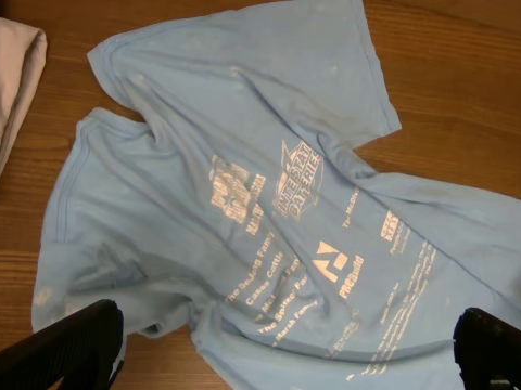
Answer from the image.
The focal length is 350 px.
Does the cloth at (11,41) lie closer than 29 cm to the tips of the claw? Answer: Nope
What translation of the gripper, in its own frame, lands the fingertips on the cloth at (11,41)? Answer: 27.0 cm left, then 5.8 cm up, then 29.6 cm forward
